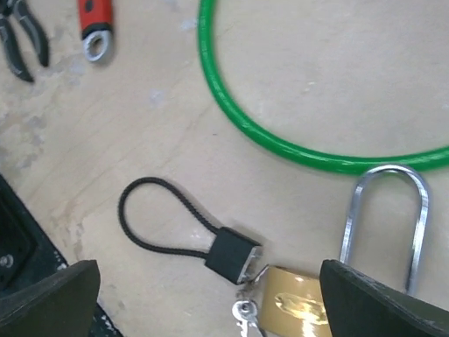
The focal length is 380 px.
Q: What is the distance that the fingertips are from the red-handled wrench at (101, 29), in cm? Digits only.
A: 30
